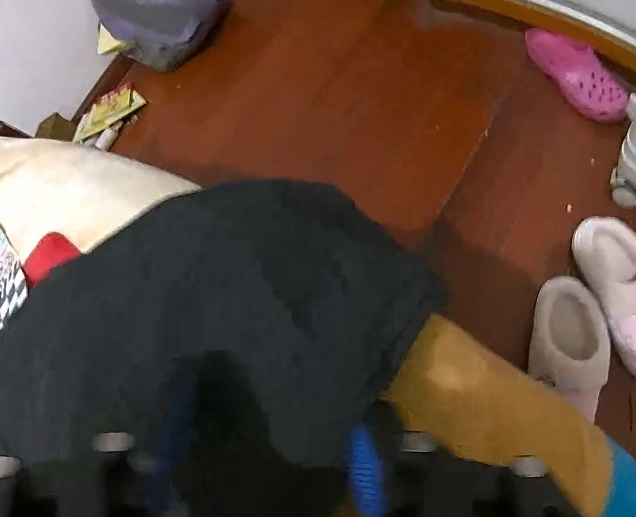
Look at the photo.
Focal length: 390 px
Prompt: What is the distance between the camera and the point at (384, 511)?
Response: 6.4 cm

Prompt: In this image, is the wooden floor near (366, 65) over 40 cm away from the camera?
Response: yes

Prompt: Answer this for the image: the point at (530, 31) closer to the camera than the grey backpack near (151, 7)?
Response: yes

